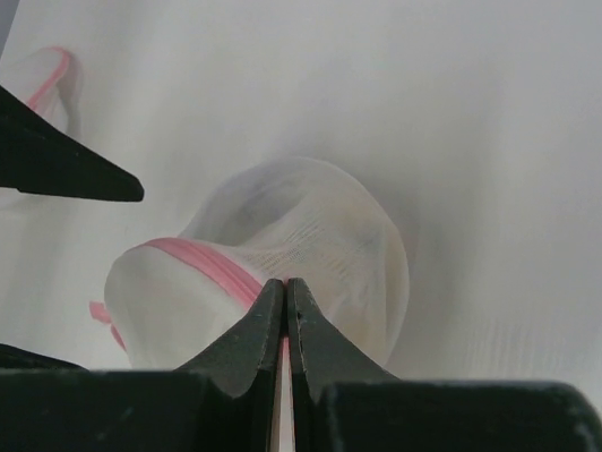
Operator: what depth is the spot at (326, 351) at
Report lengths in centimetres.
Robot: Approximately 8.8 cm.
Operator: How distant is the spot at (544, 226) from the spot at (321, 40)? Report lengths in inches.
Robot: Straight line: 8.6 in.
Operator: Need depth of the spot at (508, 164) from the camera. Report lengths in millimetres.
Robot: Around 267 mm.
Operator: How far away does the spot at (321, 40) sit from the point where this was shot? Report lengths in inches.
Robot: The depth is 13.9 in.
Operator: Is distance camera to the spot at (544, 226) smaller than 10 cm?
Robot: No.
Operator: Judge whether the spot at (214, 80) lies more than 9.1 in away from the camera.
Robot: Yes.
